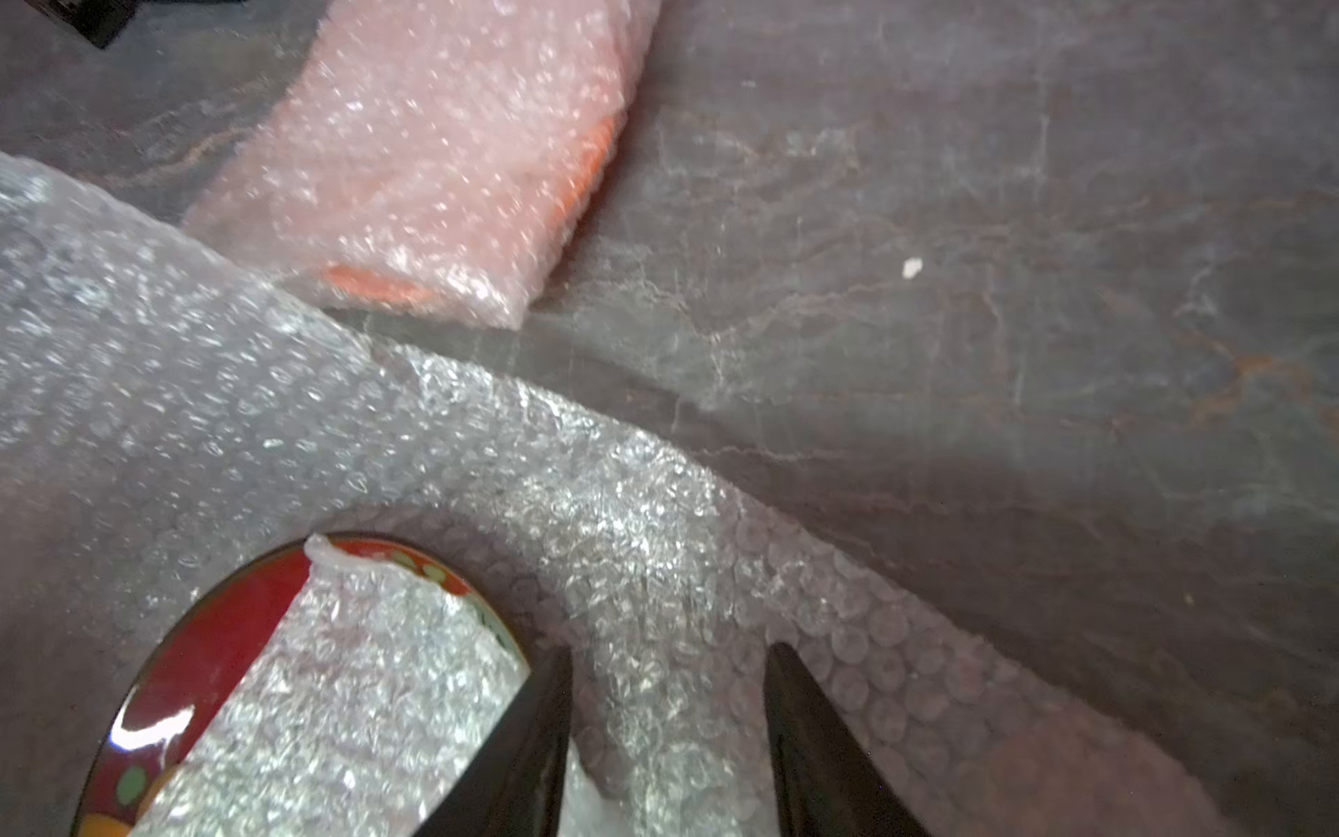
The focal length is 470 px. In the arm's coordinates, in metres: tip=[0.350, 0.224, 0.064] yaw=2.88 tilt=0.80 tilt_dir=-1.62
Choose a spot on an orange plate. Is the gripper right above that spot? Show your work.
Orange plate: pixel (434, 160)
Going straight down, the gripper lands at: (697, 644)
Gap right in the image: about -0.081 m
Gap up in the image: about 0.144 m
Image right, in the arm's axes = (cos(yaw), sin(yaw)) = (cos(2.88), sin(2.88)) = (-0.966, 0.259)
Image up, in the arm's axes = (-sin(yaw), cos(yaw)) = (-0.259, -0.966)
Move = gap right * image right + gap up * image up = -0.081 * (-0.966, 0.259) + 0.144 * (-0.259, -0.966) = (0.041, -0.160) m
New position = tip + move = (0.350, 0.224) + (0.041, -0.160) = (0.391, 0.064) m
Length of the move = sqrt(0.041^2 + (-0.160)^2) = 0.165 m
Lined up (within 0.02 m)? 0.165 >= 0.02, so no
